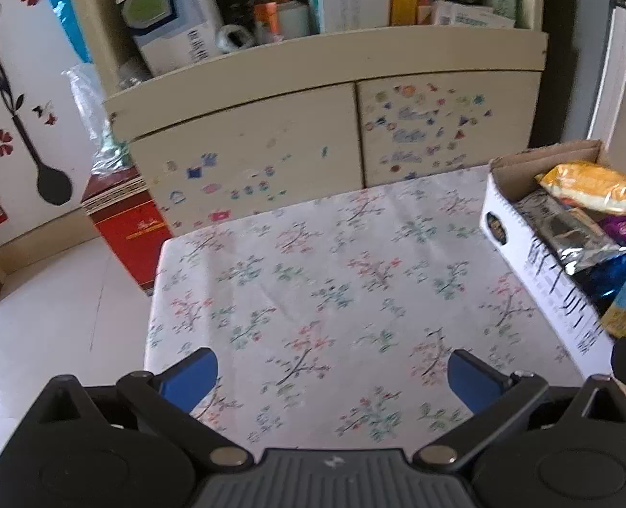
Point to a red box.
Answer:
[132, 233]

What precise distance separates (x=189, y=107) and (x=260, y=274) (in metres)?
0.201

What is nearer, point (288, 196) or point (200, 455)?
point (200, 455)

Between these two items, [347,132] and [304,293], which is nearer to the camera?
[304,293]

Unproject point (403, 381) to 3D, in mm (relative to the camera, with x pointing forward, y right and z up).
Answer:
(272, 74, -104)

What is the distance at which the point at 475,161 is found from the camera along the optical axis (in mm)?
463

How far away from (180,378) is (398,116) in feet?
1.262

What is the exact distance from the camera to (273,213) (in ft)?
1.508

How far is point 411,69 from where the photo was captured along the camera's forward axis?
0.355 metres

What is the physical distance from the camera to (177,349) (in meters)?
0.329

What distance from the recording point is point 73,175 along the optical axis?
33.07 inches

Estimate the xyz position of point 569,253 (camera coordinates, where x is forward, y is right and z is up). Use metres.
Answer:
(0.240, 0.213, 0.003)

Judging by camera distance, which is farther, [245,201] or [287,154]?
[245,201]

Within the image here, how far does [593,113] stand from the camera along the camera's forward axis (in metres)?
0.369

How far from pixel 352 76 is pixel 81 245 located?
3.369ft

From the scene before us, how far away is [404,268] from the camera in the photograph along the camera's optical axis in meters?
0.356

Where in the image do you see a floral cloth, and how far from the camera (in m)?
[327, 272], 0.372 m

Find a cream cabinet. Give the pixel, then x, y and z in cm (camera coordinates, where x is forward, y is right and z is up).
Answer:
[289, 138], at (39.6, -2.8, 13.3)

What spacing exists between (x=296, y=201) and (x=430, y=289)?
214 millimetres

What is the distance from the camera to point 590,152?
13.01 inches
